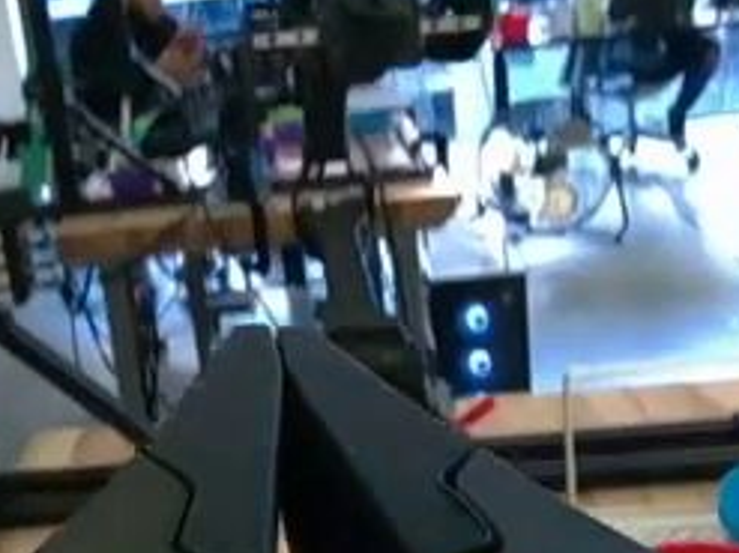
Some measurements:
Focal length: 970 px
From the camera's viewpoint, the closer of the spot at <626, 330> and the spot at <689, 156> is the spot at <626, 330>.
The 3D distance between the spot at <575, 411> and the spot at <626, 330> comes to 2.39 m.
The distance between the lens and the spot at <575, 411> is 1.00 m.
